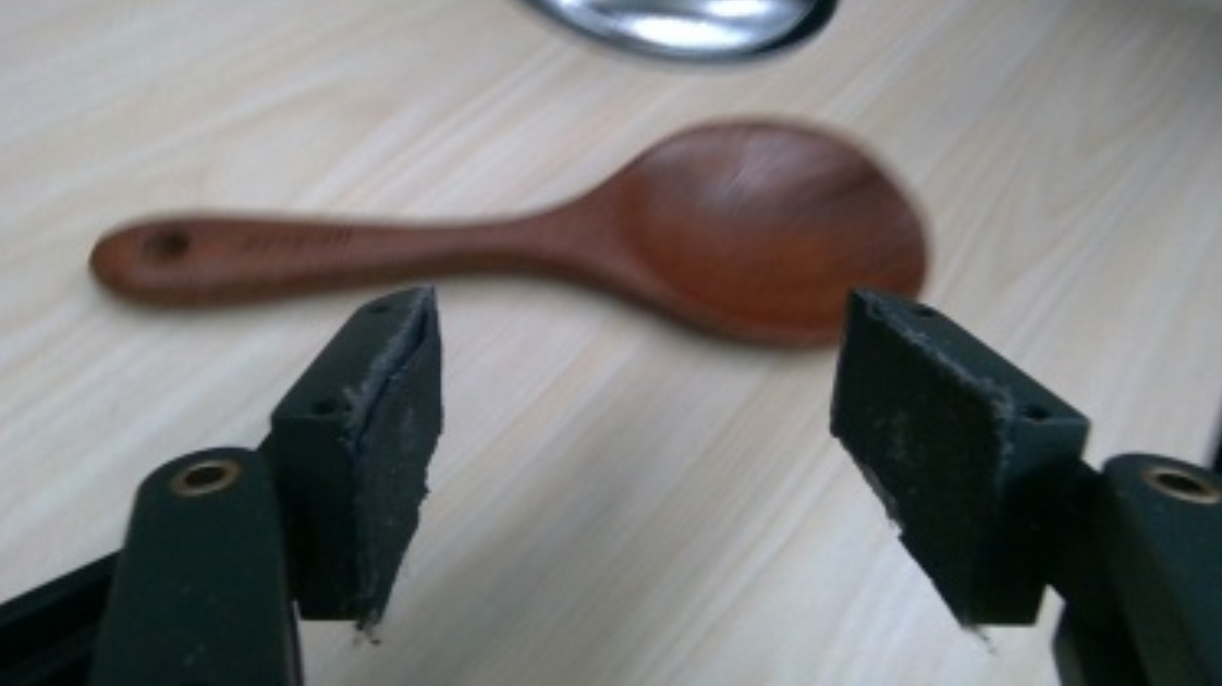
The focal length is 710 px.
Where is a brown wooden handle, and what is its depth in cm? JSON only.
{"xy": [194, 259], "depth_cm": 16.3}
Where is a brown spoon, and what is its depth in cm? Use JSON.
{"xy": [753, 220], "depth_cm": 20.6}
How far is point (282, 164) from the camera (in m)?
0.196
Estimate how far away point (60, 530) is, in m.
0.143
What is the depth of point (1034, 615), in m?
0.073
